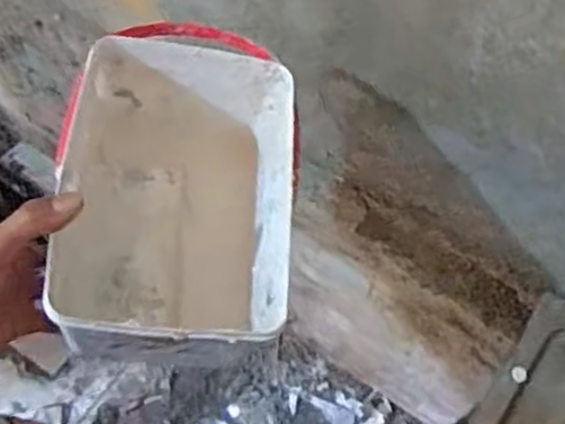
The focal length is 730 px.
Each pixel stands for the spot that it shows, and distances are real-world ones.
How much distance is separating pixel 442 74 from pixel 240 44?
18.2 centimetres

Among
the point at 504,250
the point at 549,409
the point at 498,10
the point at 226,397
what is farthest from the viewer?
the point at 226,397

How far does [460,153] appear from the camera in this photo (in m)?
0.742

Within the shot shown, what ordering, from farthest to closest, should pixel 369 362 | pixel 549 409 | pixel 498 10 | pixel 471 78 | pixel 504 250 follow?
pixel 369 362, pixel 504 250, pixel 549 409, pixel 471 78, pixel 498 10

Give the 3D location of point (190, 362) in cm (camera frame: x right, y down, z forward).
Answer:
(-19.6, 32.2, 157.5)

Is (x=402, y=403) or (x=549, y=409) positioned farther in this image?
(x=402, y=403)

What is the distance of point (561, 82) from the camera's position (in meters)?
0.558

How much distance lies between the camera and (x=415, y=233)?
910mm

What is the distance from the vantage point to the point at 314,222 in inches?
38.47

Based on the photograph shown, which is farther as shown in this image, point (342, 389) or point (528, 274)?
point (342, 389)

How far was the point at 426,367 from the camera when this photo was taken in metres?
1.193

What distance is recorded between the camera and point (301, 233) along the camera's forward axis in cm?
103.6

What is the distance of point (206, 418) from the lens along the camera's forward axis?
1.544m

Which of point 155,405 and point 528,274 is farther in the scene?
point 155,405

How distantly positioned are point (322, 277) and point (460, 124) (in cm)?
49.4

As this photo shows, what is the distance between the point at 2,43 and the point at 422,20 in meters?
0.853

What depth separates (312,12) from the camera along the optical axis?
2.286ft

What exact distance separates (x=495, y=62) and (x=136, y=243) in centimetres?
33.9

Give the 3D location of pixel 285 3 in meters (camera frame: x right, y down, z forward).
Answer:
(0.003, -0.204, 0.718)

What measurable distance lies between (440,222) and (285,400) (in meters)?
0.771

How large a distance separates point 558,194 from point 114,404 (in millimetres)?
1155

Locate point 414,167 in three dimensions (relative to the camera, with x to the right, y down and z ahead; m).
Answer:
(0.149, -0.051, 0.821)

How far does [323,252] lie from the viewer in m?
1.049
